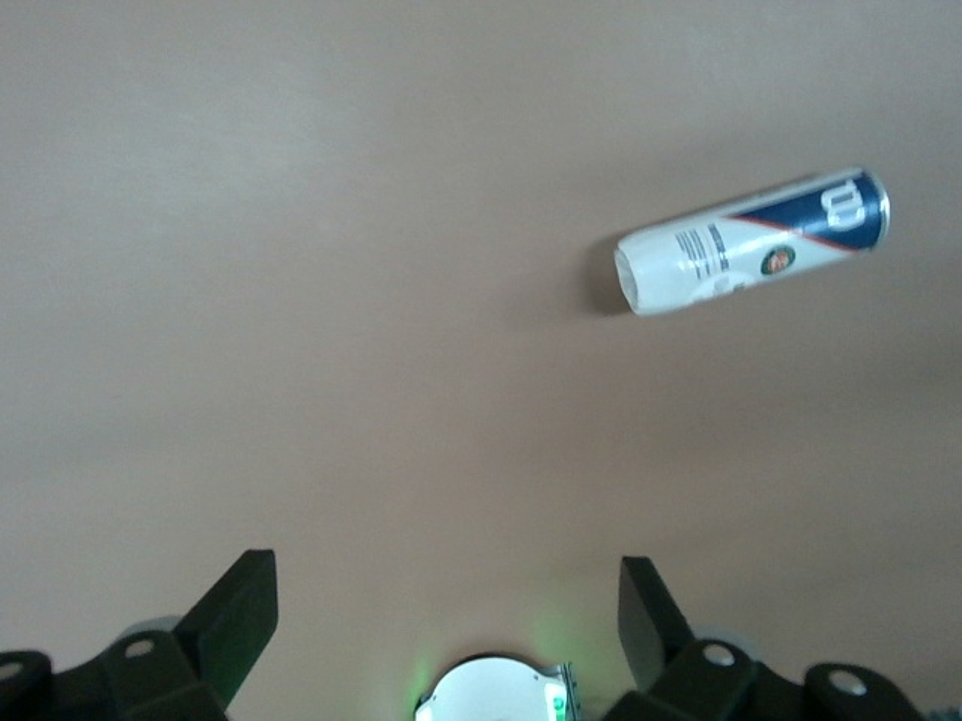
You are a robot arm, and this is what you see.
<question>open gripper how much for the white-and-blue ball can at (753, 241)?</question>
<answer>7.3 cm</answer>
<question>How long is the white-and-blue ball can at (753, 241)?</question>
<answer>22.2 cm</answer>
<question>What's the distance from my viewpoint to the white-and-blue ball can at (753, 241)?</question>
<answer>47.5 cm</answer>
